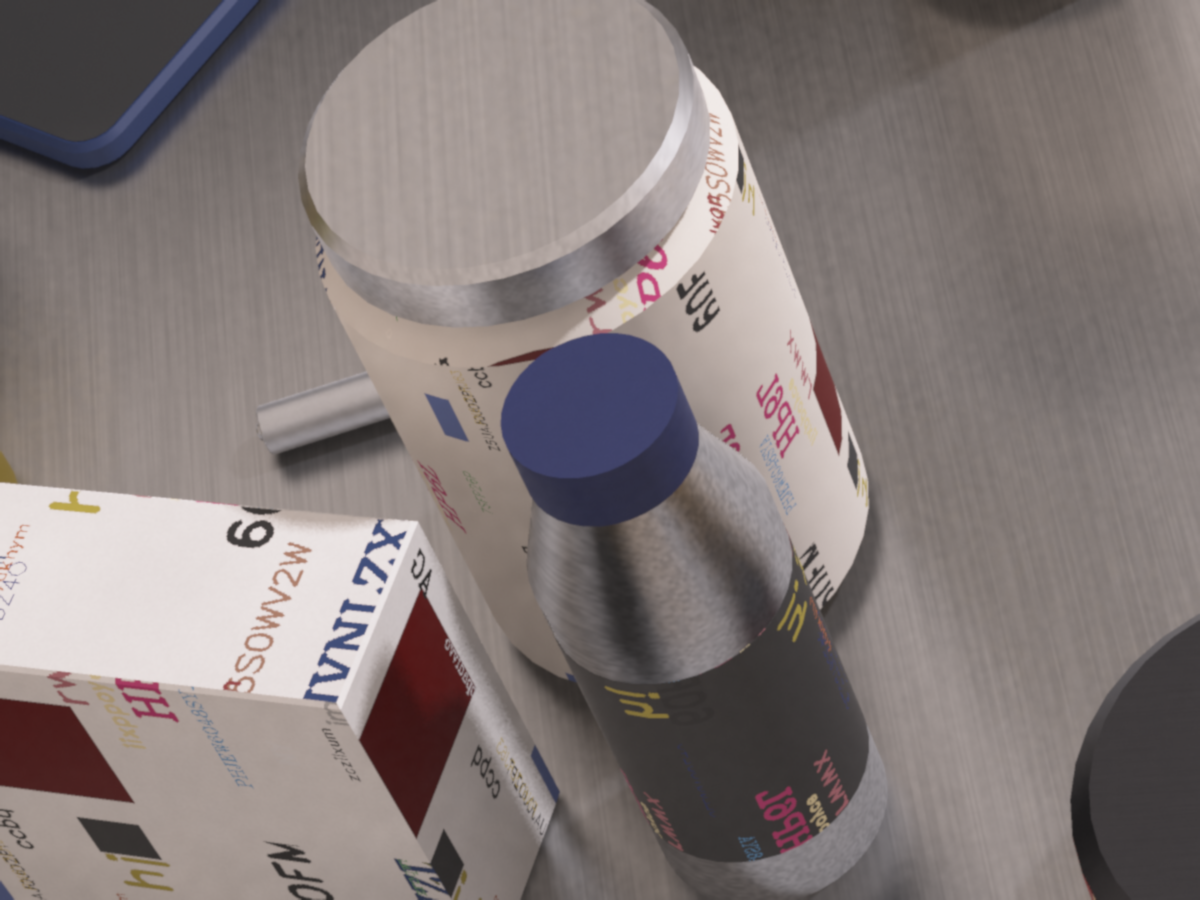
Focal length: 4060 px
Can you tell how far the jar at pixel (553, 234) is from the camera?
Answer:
About 67.6 centimetres
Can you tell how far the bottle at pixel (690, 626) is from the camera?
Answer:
About 66.9 centimetres
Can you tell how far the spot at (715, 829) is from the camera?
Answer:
About 71.3 centimetres
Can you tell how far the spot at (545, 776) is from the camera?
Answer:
About 75.3 centimetres
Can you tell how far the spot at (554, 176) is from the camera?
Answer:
About 68.5 centimetres
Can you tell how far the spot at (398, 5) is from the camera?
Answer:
About 91.0 centimetres
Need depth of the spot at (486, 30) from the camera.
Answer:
About 71.2 centimetres
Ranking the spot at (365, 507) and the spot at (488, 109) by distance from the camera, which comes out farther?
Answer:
The spot at (365, 507)
